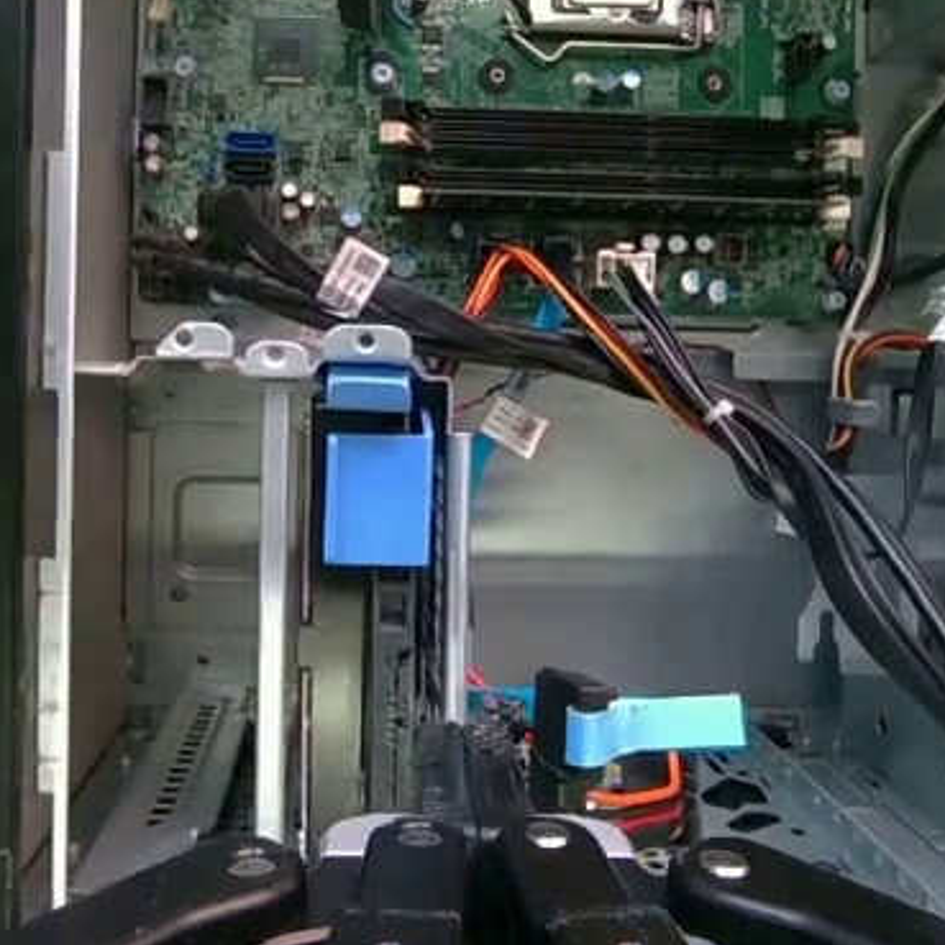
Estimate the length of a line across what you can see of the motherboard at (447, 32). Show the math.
Actual size ≈ 24.5 cm
Edges: (144, 32), (856, 32)
Size in pixels = 856 - 144 = 712 px
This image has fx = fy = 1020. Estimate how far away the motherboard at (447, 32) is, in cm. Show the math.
Distance from the camera = focal length * actual size / size in pixels = 1020 * 24.5 / 712 = 35.1 cm
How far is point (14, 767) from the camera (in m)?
0.184
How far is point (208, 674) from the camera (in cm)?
35.4
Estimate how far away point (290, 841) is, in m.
0.207
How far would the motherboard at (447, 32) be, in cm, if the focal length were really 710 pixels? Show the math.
Distance from the camera = focal length * actual size / size in pixels = 710 * 24.5 / 712 = 24.4 cm
